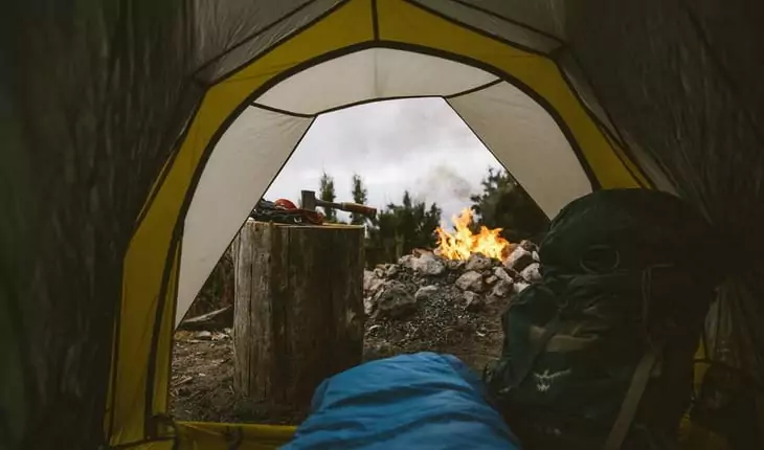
Give me the longest visible dimension of the wooden log. Reply in plain English.
Answer: About 0.7 m.
The wooden log: how wide? Reply in plain English.
Answer: 0.5 m
Let me know the depth of the wooden log. Reply in plain English.
Answer: Estimated at 4.4 m.
I'm wondering how far the wooden log seen at (296,310) is from the axe seen at (340,206). Reply in plain English.
Answer: They're about 0.8 m apart.
Please report the distance between the lens and the axe. Reply in plain English.
Answer: Roughly 5.1 m from the viewpoint.
